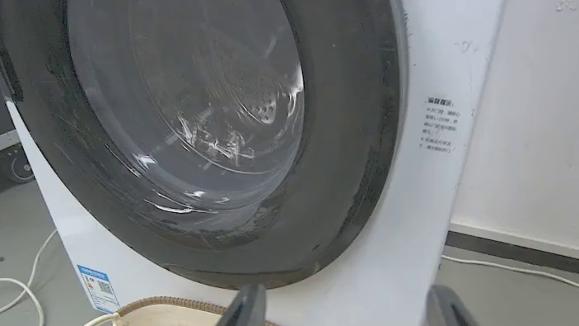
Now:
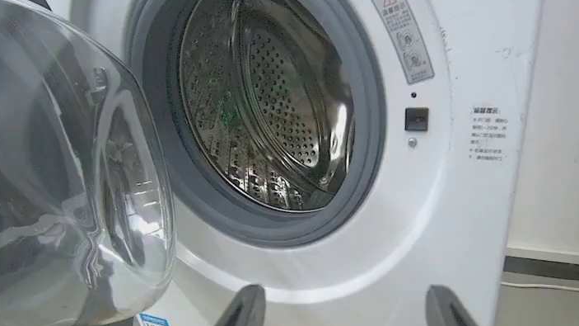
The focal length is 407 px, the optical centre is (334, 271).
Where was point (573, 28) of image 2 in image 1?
[541, 12]
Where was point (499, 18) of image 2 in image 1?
[462, 10]
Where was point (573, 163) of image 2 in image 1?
[525, 147]
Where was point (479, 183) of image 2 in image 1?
[427, 172]
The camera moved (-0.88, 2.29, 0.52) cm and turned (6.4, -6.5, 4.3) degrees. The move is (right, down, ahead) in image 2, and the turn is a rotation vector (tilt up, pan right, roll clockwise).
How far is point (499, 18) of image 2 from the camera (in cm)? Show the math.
Match in image 1: (462, 10)
Lens distortion: small
Without the rotation = (462, 10) rotated by (-6.4, 6.5, -4.3) degrees = (486, 51)
Shift in y = 51 - 18 = 33 px
Pixels from centre = 51 - 271 = -220 px
Depth = (focal length * move down - pixels from centre * move ahead) / shift = (407 * 2.29 - (-220) * 0.52) / 33 = (932.03 - (-114.4)) / 33 = 1046.43 / 33 = 31.7 cm
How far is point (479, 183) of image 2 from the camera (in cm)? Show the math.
Match in image 1: (427, 172)
Lens distortion: small
Without the rotation = (427, 172) rotated by (-6.4, 6.5, -4.3) degrees = (468, 208)
Shift in y = 208 - 183 = 25 px
Pixels from centre = 208 - 271 = -63 px
Depth = (focal length * move down - pixels from centre * move ahead) / shift = (407 * 2.29 - (-63) * 0.52) / 25 = (932.03 - (-32.76)) / 25 = 964.79 / 25 = 38.6 cm
